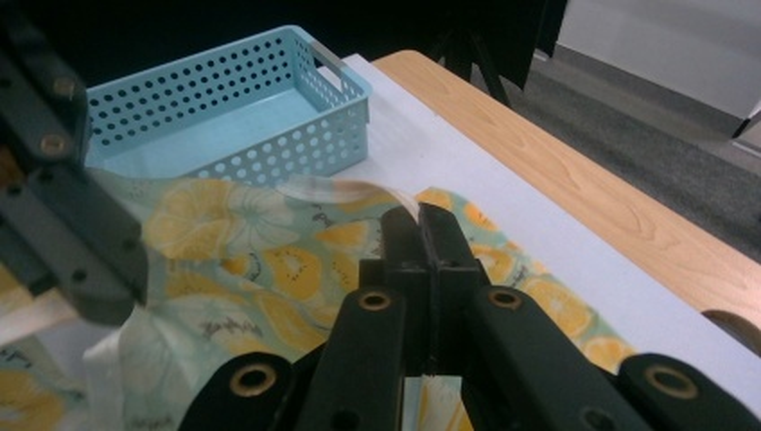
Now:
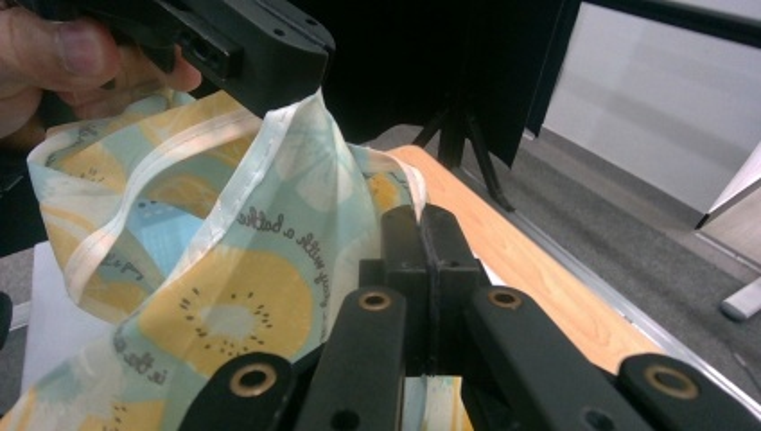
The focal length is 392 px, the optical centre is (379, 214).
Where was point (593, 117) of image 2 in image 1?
[613, 25]
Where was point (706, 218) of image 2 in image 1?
[745, 124]
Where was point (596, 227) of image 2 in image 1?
[620, 145]
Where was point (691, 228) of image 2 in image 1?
[728, 138]
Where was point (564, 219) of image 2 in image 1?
[585, 141]
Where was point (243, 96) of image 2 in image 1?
moved
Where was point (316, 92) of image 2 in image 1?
moved
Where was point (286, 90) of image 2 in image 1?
moved
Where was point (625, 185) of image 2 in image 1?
[651, 99]
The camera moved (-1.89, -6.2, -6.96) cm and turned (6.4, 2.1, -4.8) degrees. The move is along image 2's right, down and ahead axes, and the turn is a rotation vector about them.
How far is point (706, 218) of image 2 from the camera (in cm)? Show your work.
Match in image 1: (745, 124)
Lens distortion: small
With the camera's turn undone = (745, 124) rotated by (-6.4, -2.1, 4.8) degrees = (718, 200)
Disparity in y = 200 - 218 = -18 px
Pixels from centre = 200 - 214 = -14 px
Depth = (focal length · move down - pixels from centre · move ahead) / disparity = (392 · (-6.2) - (-14) · (-6.96)) / (-18) = (-2430.4 - 97.44) / (-18) = -2527.84 / (-18) = 140.4 cm
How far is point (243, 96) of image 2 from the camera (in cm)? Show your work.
Match in image 1: it moved, so can't triangulate
Depth by eye ≈ 10.1 cm
